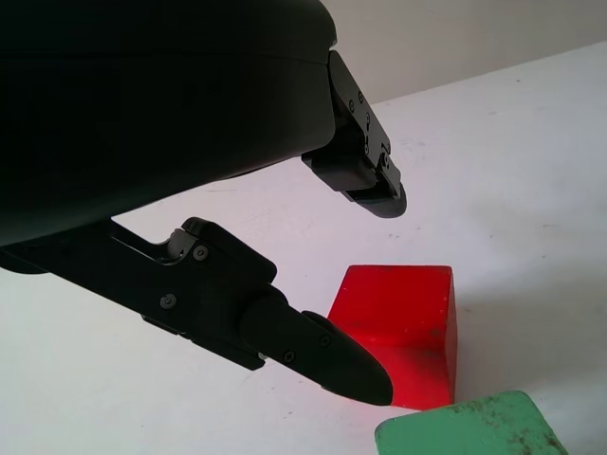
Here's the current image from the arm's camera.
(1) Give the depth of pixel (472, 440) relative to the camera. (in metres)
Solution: Close to 0.105 m.
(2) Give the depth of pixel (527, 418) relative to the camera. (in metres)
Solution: Close to 0.106 m.
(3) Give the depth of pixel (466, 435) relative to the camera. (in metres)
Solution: Close to 0.106 m.
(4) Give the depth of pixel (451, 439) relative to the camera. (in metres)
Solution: Close to 0.106 m.
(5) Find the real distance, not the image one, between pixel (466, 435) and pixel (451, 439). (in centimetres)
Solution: Close to 0.4 cm.
